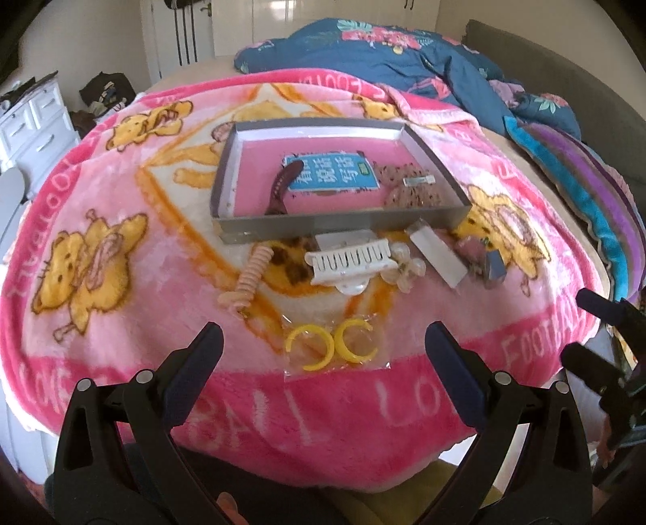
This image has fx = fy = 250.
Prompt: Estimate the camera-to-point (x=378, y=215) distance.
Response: About 9.9 in

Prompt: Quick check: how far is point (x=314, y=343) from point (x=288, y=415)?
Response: About 2.5 in

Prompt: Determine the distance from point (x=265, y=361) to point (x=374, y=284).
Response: About 4.8 in

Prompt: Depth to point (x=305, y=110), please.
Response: About 18.1 in

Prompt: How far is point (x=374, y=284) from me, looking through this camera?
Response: About 9.1 in

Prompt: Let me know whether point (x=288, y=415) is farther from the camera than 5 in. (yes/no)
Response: Yes

